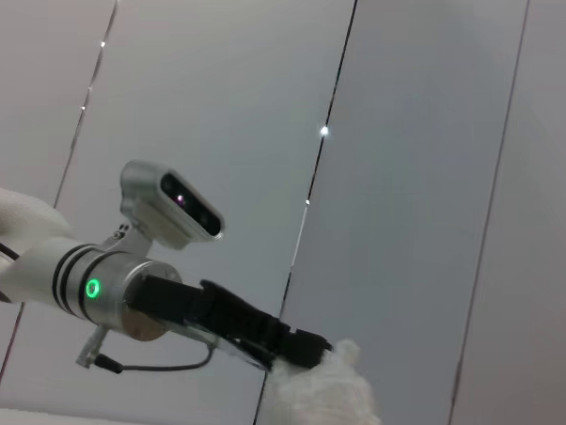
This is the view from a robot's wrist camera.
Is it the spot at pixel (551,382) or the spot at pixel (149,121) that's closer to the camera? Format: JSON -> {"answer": "spot at pixel (551,382)"}
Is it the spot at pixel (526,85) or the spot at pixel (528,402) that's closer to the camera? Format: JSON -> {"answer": "spot at pixel (528,402)"}
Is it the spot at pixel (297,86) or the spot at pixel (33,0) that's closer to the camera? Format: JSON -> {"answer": "spot at pixel (33,0)"}
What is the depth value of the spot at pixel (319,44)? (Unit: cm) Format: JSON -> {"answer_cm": 104.2}
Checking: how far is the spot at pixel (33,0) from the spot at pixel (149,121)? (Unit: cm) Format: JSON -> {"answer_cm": 22.5}
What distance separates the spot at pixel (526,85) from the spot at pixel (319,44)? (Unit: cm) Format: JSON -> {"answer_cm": 45.1}
